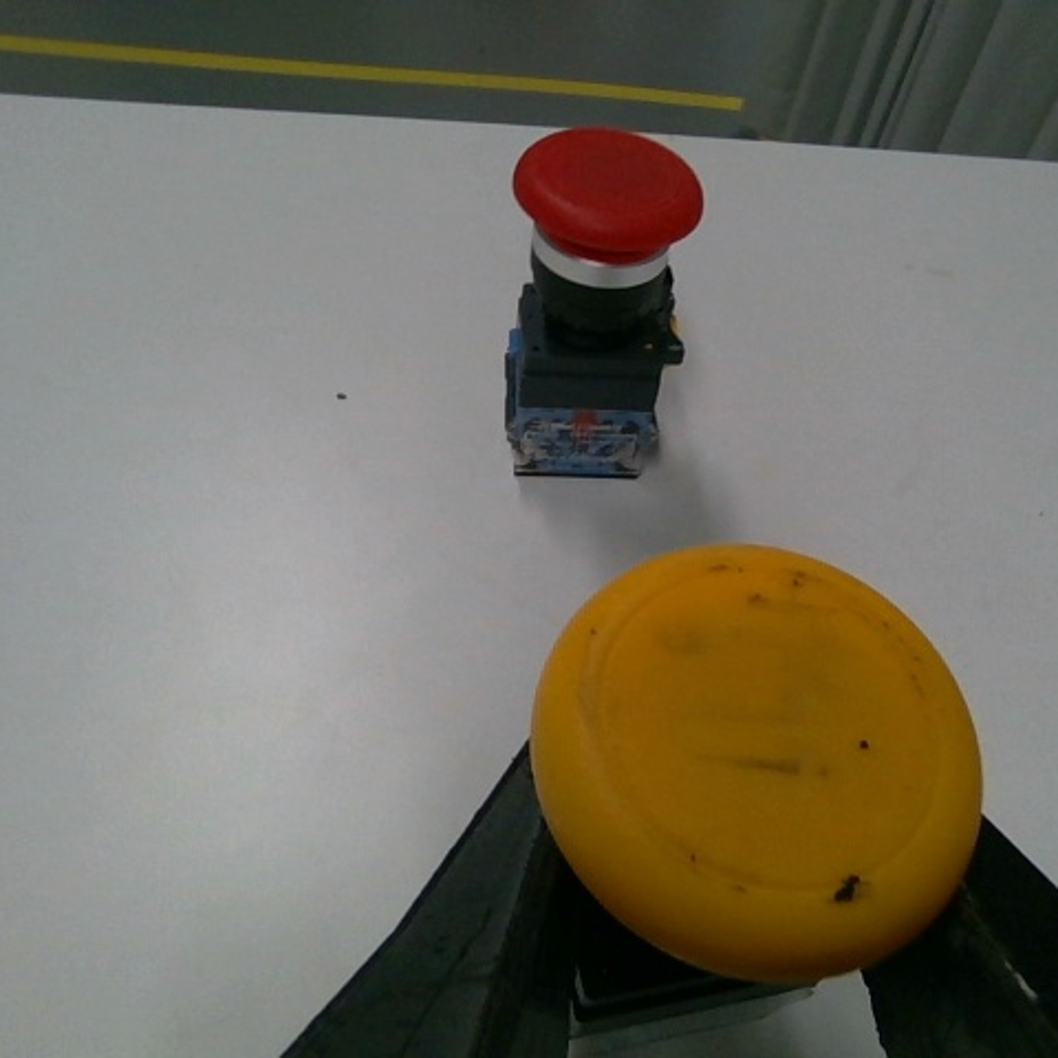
<question>the red cap broader than 7 cm</question>
<answer>No</answer>
<question>Who's closer to the camera, the yellow button or the red cap?</question>
<answer>yellow button</answer>
<question>Give me the width of the yellow button, please. (Unit: cm) No need to be exact. Leave out the unit.</question>
<answer>4</answer>
<question>Any idea how far the red cap at 611,197 is from the yellow button at 754,743 in cm? No need to be exact. Leave out the unit.</question>
<answer>13</answer>
